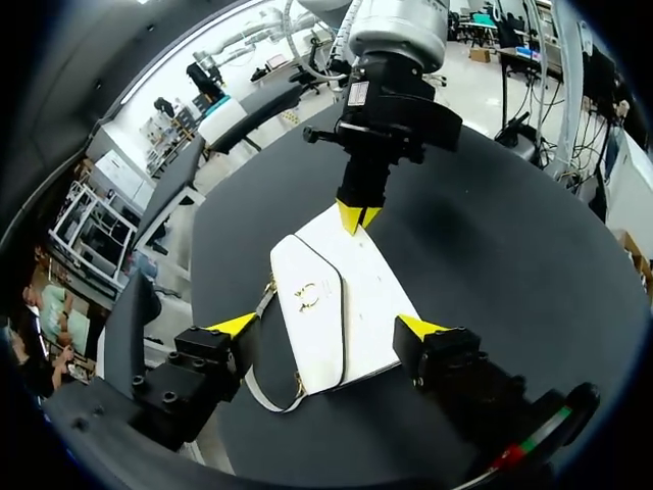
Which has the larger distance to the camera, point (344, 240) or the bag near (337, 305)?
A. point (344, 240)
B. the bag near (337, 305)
A

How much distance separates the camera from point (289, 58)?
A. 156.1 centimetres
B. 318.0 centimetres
B

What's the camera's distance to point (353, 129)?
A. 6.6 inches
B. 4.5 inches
A

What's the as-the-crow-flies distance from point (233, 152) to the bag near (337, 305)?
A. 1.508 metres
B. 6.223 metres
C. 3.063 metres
A

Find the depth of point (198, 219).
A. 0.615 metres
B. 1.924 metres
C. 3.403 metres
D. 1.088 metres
A

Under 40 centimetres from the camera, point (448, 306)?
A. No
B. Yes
B

